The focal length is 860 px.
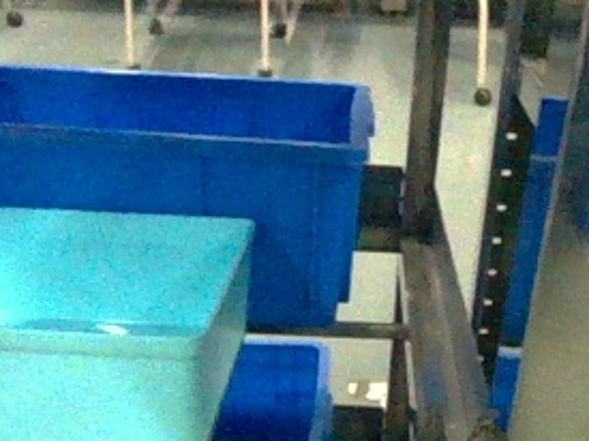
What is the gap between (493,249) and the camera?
0.99 metres

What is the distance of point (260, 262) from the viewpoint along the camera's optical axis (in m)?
0.77

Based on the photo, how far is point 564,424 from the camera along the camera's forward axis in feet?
0.90

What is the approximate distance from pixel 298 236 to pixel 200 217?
0.09 meters

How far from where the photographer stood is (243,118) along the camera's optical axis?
1047mm

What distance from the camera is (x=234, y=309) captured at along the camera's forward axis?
65.6 centimetres

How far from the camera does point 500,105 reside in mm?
939

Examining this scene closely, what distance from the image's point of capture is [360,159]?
72.6 cm

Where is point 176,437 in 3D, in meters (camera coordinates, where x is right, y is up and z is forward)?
(-0.073, -0.137, 0.547)

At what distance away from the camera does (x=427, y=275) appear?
2.791ft

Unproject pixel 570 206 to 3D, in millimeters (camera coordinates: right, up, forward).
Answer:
(79, 4, 241)

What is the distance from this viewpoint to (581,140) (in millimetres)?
231

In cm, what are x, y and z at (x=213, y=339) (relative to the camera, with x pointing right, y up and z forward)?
(-5.2, -7.7, 56.2)
